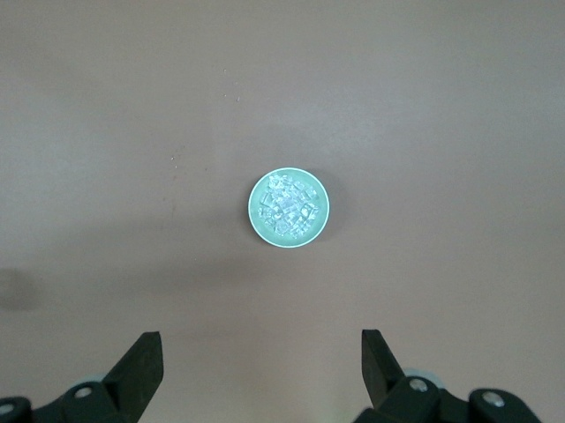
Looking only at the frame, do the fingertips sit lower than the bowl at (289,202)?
Yes

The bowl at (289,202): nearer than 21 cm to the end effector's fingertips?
No

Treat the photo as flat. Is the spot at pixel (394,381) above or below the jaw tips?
Below

